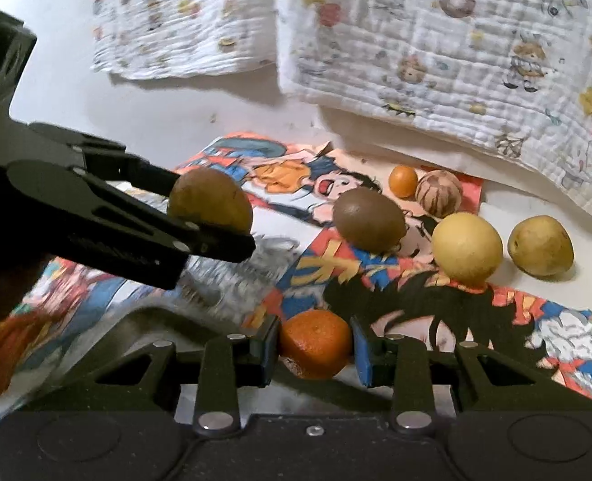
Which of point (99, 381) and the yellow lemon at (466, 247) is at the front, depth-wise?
Point (99, 381)

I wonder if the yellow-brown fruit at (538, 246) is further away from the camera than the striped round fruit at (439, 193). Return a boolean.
False

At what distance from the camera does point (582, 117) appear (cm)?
Roughly 22cm

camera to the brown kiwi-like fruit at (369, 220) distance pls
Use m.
Roughly 0.27m

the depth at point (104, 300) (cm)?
Roughly 24cm

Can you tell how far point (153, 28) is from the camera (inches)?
Roughly 18in

